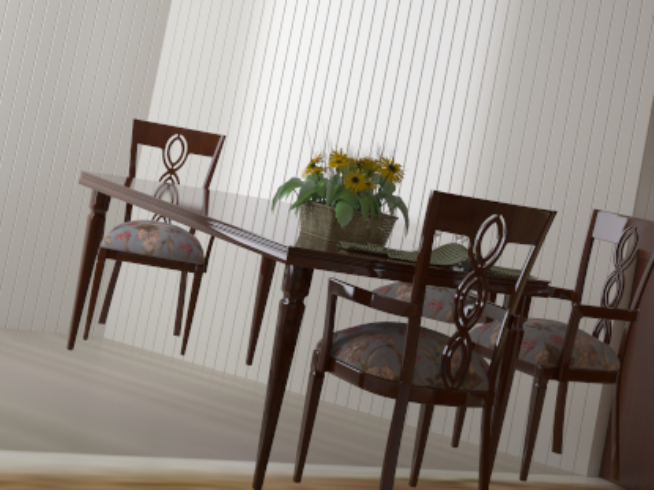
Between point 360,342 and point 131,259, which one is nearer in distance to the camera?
point 360,342

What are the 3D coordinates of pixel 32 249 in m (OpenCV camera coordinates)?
(-1.21, 0.01, 5.93)

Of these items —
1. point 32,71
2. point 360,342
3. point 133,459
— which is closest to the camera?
point 360,342

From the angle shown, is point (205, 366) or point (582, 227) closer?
point (582, 227)

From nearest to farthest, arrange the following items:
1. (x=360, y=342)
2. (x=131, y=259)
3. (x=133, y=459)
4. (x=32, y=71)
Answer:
(x=360, y=342), (x=133, y=459), (x=131, y=259), (x=32, y=71)

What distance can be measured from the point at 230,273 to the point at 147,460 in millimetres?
1679

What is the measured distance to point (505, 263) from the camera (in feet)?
17.1

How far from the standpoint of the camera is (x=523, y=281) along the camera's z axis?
3.21 metres

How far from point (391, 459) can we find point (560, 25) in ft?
8.09

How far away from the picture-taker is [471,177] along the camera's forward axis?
5.28 metres

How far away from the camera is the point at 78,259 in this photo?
19.8 ft

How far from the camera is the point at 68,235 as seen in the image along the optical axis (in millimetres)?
5987

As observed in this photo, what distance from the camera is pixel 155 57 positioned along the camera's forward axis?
602cm

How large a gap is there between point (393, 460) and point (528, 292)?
59cm

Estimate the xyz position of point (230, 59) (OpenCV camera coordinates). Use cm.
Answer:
(-40, -78, 584)

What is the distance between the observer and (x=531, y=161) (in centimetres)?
515

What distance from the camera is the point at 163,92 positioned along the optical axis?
19.7ft

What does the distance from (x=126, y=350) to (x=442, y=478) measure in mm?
1780

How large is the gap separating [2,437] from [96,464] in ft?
1.04

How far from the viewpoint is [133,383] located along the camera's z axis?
17.3ft

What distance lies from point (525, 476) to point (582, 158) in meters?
1.58

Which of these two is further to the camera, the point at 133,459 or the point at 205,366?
the point at 205,366

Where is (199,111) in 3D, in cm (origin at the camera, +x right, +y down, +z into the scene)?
(-54, -57, 592)
